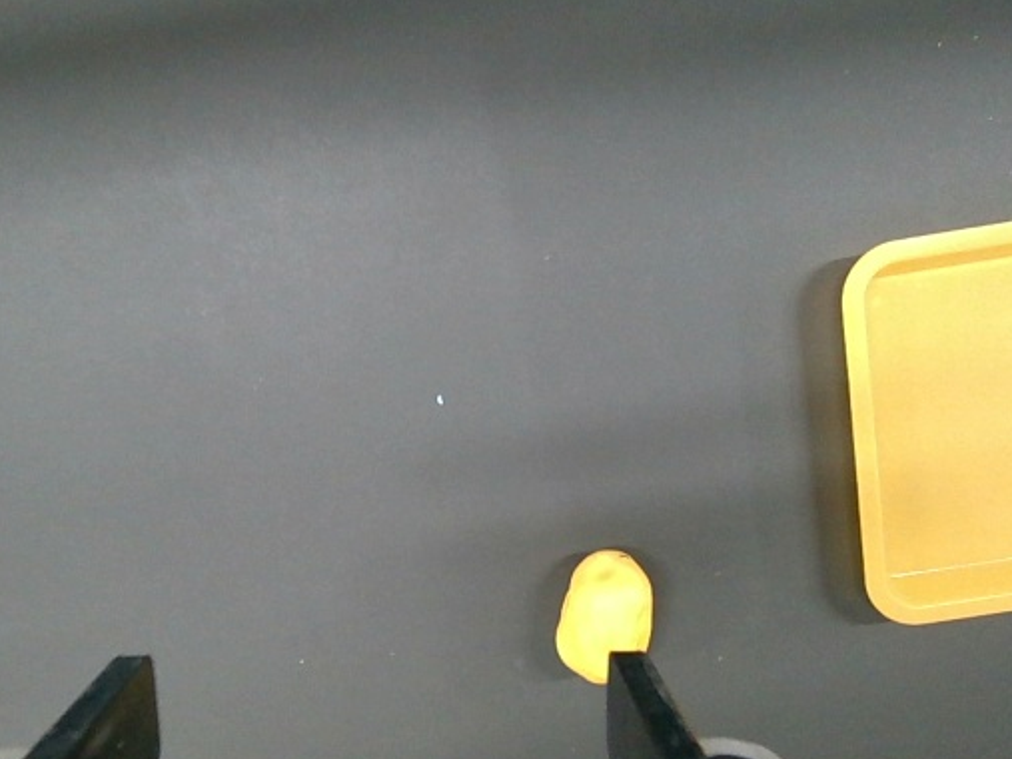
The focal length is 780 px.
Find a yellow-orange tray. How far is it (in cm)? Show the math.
Location: (953, 314)
Edge pixels: (954, 232), (954, 618)
Size in the image = 618 − 232 = 386 px
Real size ≈ 26.1 cm
Depth = focal length × real size / size in the image = 780 × 26.1 / 386 = 52.7 cm
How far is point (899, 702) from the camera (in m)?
0.570
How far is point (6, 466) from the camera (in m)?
0.556
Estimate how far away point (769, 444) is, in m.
0.544
